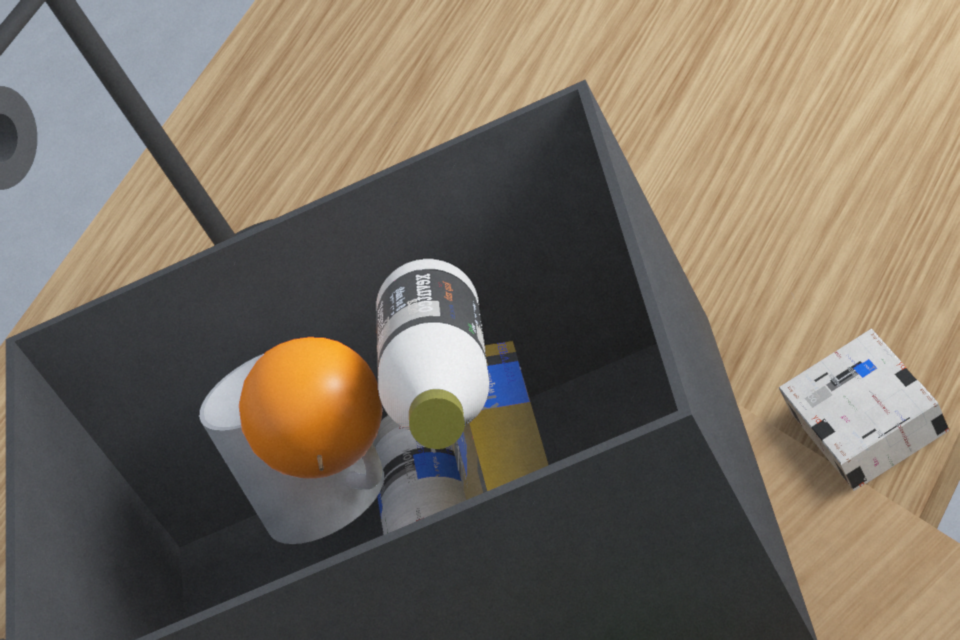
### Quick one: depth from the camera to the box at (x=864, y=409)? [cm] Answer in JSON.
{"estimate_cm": 144}

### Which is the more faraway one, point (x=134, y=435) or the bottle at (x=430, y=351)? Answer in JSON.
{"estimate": "point (x=134, y=435)"}

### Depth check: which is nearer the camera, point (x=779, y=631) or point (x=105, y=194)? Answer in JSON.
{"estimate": "point (x=779, y=631)"}

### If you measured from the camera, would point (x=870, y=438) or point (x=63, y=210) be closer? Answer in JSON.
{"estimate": "point (x=870, y=438)"}

